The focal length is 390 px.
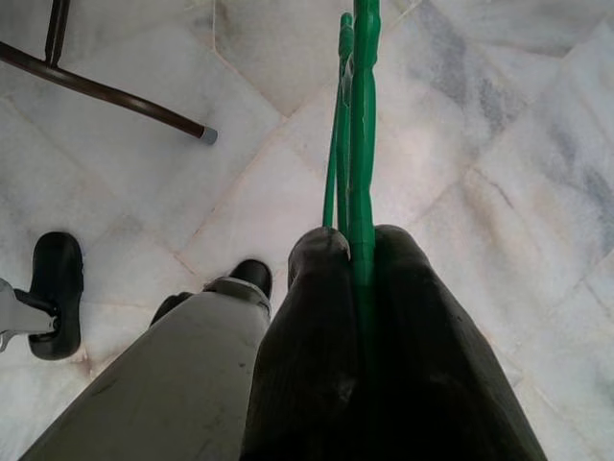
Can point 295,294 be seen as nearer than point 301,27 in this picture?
Yes

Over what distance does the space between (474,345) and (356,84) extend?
5.5 cm

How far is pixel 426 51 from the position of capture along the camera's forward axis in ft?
2.195

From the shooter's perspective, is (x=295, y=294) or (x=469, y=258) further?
(x=469, y=258)

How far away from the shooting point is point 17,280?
0.609 metres

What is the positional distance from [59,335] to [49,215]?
190mm

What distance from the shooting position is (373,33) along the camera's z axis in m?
0.083

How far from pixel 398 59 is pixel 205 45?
0.327 metres

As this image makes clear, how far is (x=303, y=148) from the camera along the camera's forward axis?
64.5 centimetres

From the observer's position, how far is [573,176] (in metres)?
0.681

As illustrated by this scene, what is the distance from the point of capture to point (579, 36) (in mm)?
694

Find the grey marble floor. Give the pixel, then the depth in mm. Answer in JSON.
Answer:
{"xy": [499, 133], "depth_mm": 673}

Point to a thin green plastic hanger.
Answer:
[364, 114]

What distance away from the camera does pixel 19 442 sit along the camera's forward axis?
23.55 inches

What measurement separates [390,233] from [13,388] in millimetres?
746

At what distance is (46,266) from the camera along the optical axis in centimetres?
58.6

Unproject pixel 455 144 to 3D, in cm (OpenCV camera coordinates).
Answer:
(25.4, -14.4, 66.6)

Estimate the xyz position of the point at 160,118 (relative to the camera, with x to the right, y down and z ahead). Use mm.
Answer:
(-212, -157, 555)

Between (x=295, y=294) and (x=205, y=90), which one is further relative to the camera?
(x=205, y=90)
